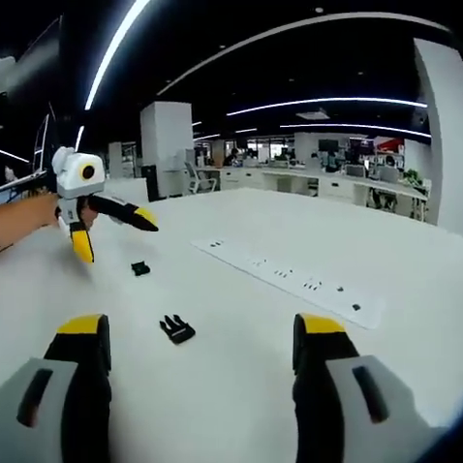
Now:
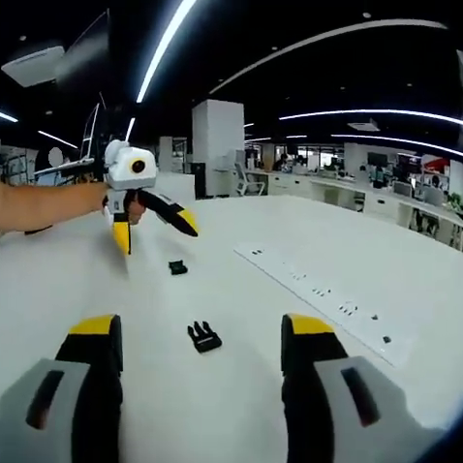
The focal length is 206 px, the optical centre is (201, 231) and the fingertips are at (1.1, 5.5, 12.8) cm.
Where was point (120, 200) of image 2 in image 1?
[73, 209]
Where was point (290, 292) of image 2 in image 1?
[251, 276]
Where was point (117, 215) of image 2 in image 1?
[73, 224]
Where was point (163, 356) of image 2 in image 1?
[141, 353]
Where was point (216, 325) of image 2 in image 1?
[186, 317]
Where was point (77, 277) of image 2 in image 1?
[44, 291]
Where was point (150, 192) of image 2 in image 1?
[101, 196]
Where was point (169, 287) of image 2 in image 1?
[134, 287]
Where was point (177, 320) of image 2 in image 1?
[148, 316]
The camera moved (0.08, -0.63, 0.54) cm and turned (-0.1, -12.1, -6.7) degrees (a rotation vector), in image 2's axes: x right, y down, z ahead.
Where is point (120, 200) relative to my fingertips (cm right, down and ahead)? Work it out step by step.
Same point in image 1: (73, 209)
Lens distortion: too large to triangulate
Estimated depth ≈ 28.8 cm
Right of the camera ≈ -12.1 cm
Down from the camera ≈ -4.6 cm
From the fingertips = (right, down, depth) − fingertips = (-12.1, -4.6, 28.8) − (1.1, 5.5, 12.8) = (-13.2, -10.1, 16.0) cm
Between the fingers? no
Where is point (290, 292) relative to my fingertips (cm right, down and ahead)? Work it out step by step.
Same point in image 1: (251, 276)
Lens distortion: too large to triangulate
Estimated depth ≈ 21.2 cm
Right of the camera ≈ 10.1 cm
Down from the camera ≈ 6.9 cm
From the fingertips = (right, down, depth) − fingertips = (10.1, 6.9, 21.2) − (1.1, 5.5, 12.8) = (9.0, 1.4, 8.4) cm
Between the fingers? no
